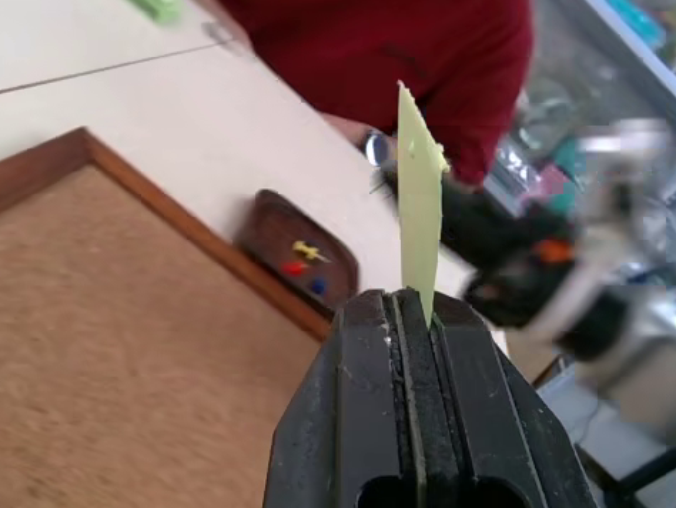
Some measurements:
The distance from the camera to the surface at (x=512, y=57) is 75.1 centimeters.
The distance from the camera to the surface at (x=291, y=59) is 73.7 centimeters.
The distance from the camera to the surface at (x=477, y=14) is 71.8 centimeters.
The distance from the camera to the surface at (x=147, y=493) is 17.5 centimeters.
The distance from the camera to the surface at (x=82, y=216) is 24.4 centimeters.
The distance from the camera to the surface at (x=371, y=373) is 6.8 centimeters.
